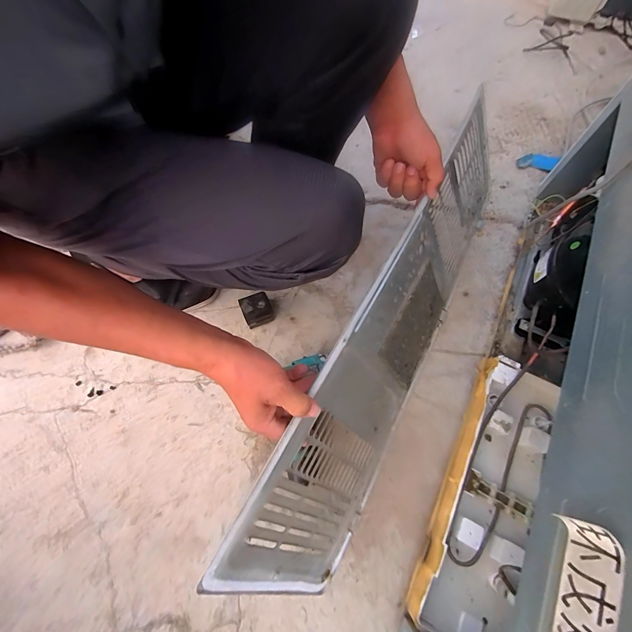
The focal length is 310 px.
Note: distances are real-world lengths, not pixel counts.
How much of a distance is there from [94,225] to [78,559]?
1.640 feet

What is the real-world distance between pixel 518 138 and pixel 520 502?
0.868 metres

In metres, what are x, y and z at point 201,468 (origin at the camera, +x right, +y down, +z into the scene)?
(-0.191, 0.253, 0.518)

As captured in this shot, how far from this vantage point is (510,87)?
91.9 cm

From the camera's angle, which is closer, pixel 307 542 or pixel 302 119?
pixel 302 119

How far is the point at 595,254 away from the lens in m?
0.362

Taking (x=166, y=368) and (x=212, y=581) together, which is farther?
(x=166, y=368)

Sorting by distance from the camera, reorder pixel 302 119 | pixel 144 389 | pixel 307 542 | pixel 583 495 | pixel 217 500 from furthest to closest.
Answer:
pixel 144 389
pixel 217 500
pixel 307 542
pixel 302 119
pixel 583 495

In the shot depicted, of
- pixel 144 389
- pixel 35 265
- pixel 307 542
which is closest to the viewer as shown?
pixel 35 265

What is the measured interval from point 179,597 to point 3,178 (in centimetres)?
57.0

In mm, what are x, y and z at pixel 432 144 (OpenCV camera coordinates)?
(159, -234, 424)

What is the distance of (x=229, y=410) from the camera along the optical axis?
21.58 inches

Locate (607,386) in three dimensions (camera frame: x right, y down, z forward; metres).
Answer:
(0.248, 0.060, 0.265)

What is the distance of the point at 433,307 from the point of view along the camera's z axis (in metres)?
0.568

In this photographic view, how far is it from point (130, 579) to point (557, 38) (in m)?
1.757

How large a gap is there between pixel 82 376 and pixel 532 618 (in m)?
0.701

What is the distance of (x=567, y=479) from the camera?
0.858 ft

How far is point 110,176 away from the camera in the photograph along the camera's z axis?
313 mm

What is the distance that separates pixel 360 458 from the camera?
0.472m

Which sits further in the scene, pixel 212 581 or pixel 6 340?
pixel 6 340

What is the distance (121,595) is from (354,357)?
0.489 meters

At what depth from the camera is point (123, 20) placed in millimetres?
222

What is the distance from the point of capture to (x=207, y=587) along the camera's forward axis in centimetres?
30.7
